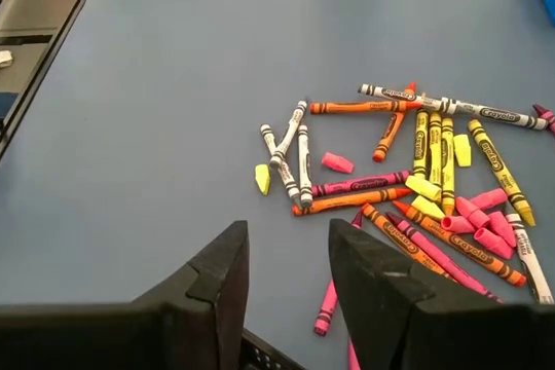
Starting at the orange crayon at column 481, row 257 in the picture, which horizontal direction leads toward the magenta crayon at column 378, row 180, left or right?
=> left
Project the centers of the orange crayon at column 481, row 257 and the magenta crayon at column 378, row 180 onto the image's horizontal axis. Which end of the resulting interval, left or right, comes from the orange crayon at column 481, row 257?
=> right
